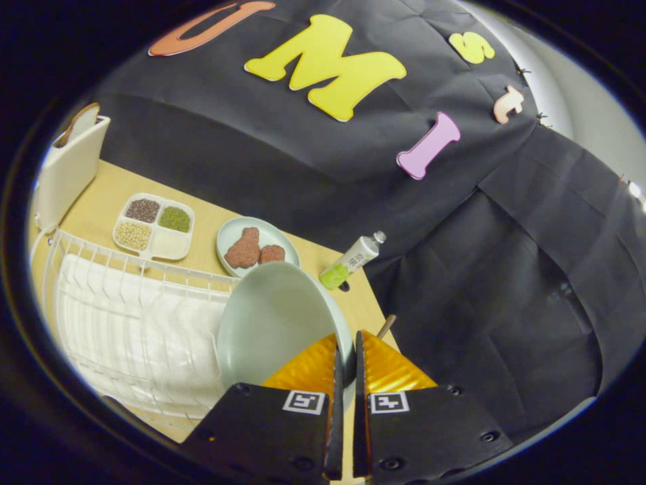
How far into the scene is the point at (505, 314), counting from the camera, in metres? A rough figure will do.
0.57 metres
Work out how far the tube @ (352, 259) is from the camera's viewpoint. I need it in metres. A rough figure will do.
0.51 metres
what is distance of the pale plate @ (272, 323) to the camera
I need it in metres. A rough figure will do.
0.22 metres
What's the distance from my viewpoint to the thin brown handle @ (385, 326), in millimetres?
363 millimetres
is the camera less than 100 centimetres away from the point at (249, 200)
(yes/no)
Yes
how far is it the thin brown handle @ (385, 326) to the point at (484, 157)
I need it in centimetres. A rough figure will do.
89 centimetres
